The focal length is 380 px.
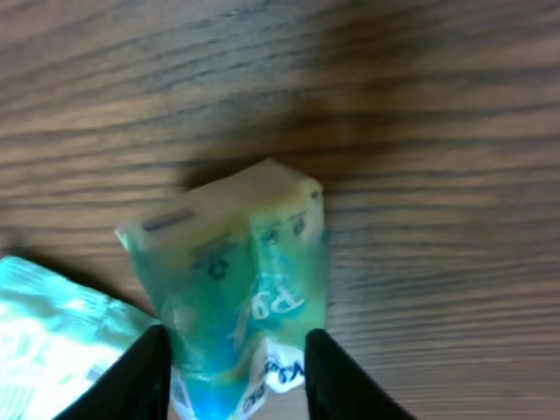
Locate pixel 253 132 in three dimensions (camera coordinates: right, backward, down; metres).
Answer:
(-0.008, -0.112, -0.023)

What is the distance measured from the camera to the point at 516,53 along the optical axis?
0.10m

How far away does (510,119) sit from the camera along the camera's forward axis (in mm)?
106

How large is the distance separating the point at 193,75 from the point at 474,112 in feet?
0.25

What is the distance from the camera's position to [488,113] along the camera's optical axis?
10.6cm

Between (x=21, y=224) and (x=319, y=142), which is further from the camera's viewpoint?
(x=21, y=224)

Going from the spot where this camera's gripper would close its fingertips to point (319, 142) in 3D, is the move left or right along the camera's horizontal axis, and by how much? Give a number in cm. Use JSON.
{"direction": "right", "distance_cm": 2.0}

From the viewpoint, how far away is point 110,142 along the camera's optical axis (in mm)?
116

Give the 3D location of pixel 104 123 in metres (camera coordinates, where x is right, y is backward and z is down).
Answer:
(-0.055, -0.113, -0.027)

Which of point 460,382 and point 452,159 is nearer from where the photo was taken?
point 452,159

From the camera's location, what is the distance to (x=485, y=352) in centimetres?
14.6

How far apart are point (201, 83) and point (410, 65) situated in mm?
56

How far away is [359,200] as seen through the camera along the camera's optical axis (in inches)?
4.73

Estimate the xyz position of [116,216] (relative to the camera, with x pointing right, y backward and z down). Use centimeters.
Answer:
(-5.8, -12.9, 0.2)

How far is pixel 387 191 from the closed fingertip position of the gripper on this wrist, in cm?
6.2

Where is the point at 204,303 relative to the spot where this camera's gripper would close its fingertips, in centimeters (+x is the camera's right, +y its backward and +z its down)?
(-0.8, 1.0, -1.3)

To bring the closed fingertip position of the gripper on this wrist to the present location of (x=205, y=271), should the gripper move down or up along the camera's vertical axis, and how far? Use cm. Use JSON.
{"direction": "up", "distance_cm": 2.1}

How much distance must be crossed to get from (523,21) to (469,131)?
28 millimetres

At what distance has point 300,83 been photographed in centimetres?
10.5

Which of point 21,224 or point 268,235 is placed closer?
point 268,235

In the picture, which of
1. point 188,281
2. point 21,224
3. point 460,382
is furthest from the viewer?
point 460,382

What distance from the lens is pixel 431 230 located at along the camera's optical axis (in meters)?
0.12

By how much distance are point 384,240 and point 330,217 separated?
1.9 cm

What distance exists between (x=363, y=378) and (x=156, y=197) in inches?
3.40

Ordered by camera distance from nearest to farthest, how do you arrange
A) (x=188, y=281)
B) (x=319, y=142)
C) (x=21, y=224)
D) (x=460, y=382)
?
(x=188, y=281)
(x=319, y=142)
(x=21, y=224)
(x=460, y=382)

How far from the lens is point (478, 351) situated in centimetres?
14.6

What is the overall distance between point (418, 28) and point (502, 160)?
0.04 meters
